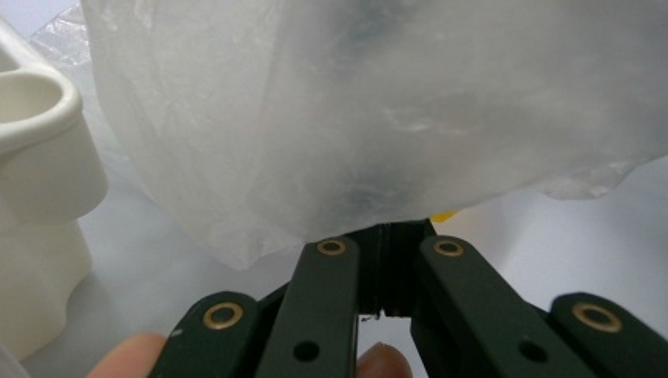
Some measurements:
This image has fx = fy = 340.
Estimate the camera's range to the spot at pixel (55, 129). Around 2.4 in.
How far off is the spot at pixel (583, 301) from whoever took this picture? Around 2.4 in.
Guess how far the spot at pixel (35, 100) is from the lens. Around 2.5 in.
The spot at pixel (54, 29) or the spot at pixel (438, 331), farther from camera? The spot at pixel (54, 29).
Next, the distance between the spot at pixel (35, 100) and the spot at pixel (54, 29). Around 8.7 in.
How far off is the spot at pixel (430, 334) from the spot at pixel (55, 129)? Around 3.3 in.
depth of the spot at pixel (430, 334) Around 3.0 in.
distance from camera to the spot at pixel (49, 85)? Around 2.5 in.
